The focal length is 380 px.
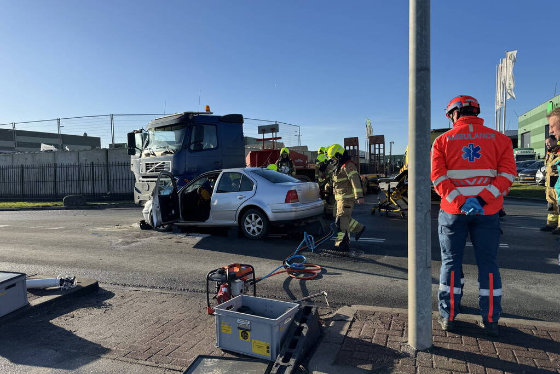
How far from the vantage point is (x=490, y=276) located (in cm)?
329

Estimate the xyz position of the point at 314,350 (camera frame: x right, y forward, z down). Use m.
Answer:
(0.28, 3.12, 1.34)

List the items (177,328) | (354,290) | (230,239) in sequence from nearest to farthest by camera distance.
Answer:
(177,328)
(354,290)
(230,239)

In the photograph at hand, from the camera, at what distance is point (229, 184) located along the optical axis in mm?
8406

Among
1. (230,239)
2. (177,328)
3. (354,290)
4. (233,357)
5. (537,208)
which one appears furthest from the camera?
(537,208)

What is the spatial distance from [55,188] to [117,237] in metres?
15.9

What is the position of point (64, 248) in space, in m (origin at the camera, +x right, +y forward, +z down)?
(-4.49, 7.94, 1.28)

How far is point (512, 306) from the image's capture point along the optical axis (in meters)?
4.17

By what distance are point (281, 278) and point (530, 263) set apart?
153 inches

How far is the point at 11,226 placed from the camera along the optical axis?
37.9 ft

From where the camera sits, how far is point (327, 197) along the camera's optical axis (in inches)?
460

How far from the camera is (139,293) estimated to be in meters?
4.92

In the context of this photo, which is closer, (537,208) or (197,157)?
(197,157)

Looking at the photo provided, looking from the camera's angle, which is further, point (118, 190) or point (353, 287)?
point (118, 190)

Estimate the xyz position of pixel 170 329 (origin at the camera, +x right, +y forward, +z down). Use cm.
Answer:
(-107, 373, 140)

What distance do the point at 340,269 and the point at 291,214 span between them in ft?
6.79

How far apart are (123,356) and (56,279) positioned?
2261mm

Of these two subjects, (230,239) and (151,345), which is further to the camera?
(230,239)

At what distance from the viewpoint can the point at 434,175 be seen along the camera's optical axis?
11.2 ft

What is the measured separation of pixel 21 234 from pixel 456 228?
10.6 m

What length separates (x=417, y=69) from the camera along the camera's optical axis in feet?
9.50

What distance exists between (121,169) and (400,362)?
67.7 feet

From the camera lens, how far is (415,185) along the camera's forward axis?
2947 millimetres
